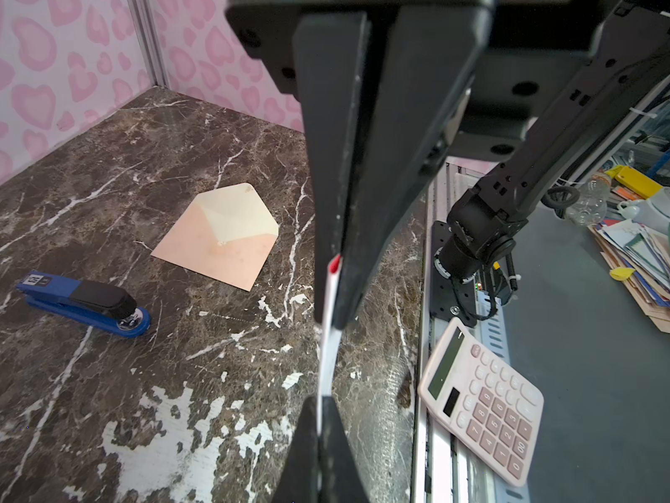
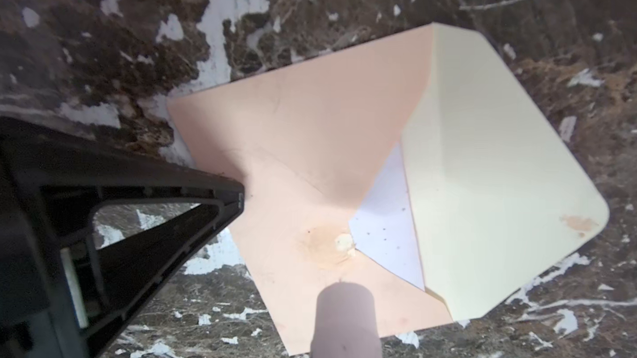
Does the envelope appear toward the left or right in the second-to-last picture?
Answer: left
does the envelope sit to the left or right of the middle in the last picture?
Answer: right
